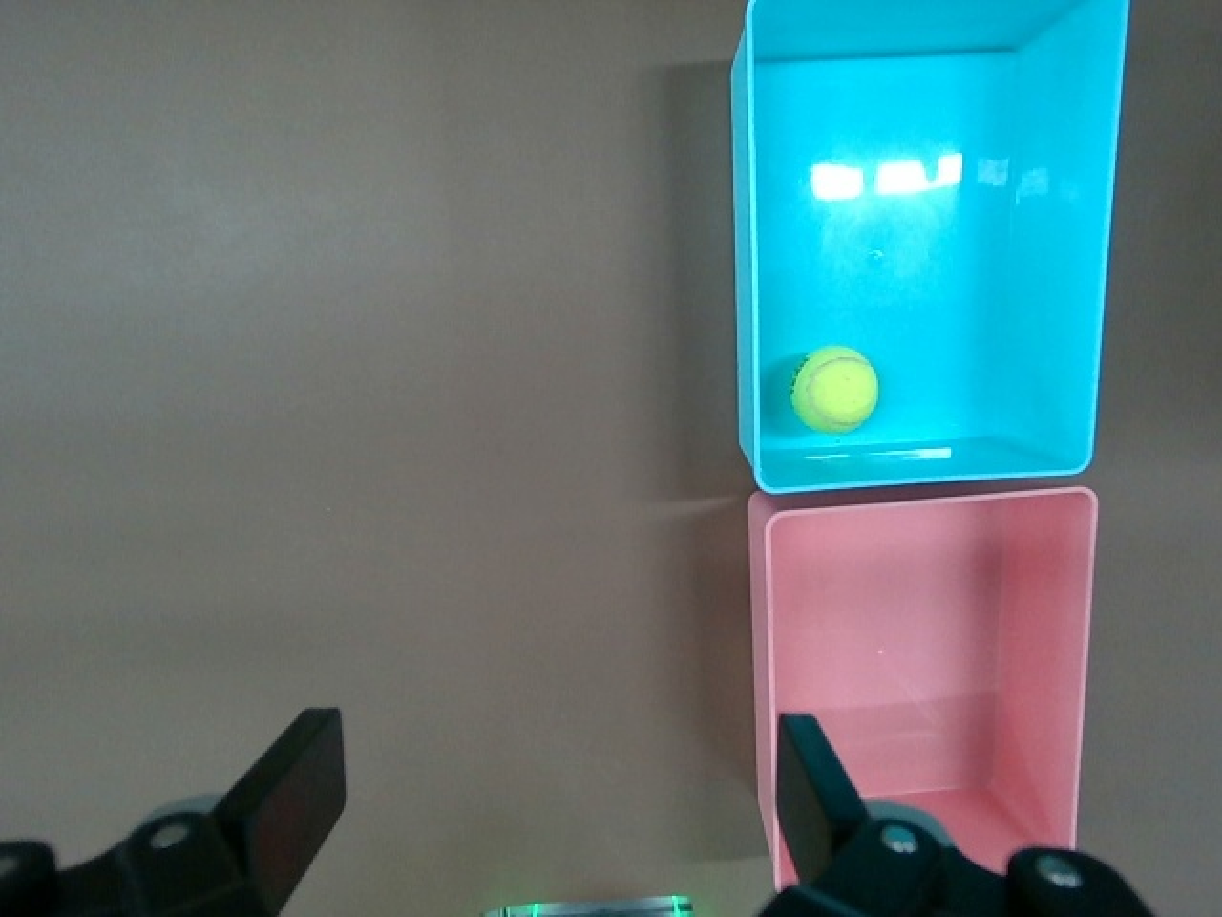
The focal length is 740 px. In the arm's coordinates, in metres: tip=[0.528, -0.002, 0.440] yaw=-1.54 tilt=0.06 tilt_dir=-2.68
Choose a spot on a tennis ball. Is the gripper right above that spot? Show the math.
Tennis ball: at (833, 392)
Where the gripper would land: (583, 442)
Error right in the picture ≈ 0.185 m
Error up in the picture ≈ 0.042 m
Picture right, in the arm's axes = (cos(yaw), sin(yaw)) = (cos(-1.54), sin(-1.54)) = (0.031, -1.000)
Picture up, in the arm's axes = (-sin(yaw), cos(yaw)) = (1.000, 0.031)
Move = error right × picture right + error up × picture up = 0.185 × (0.031, -1.000) + 0.042 × (1.000, 0.031) = (0.048, -0.184) m
Goal = tip + move = (0.528, -0.002) + (0.048, -0.184) = (0.576, -0.186) m
Length of the move = √(0.048² + (-0.184)²) = 0.190 m
Lined up (within 0.02 m)? 0.190 ≥ 0.02, so no
